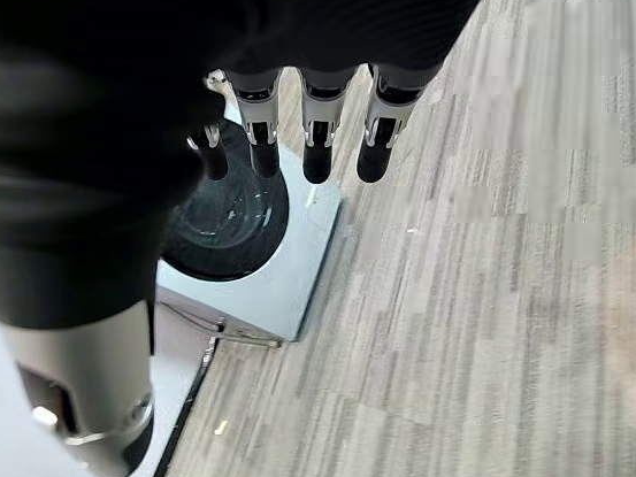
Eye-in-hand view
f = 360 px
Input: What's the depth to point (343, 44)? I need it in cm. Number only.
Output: 8.4
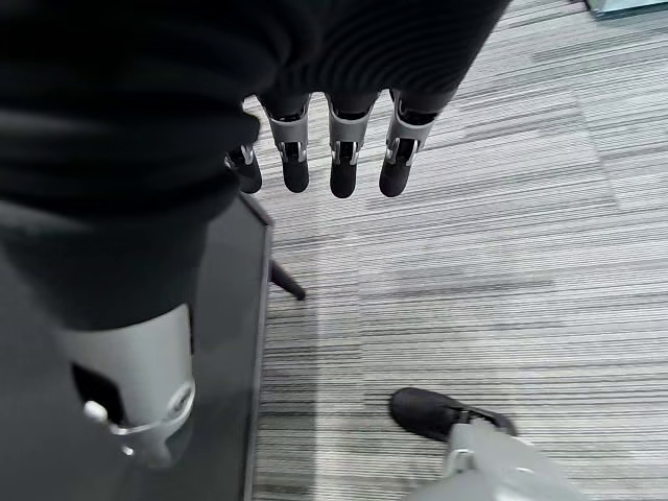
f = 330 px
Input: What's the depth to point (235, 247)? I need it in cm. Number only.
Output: 37.7
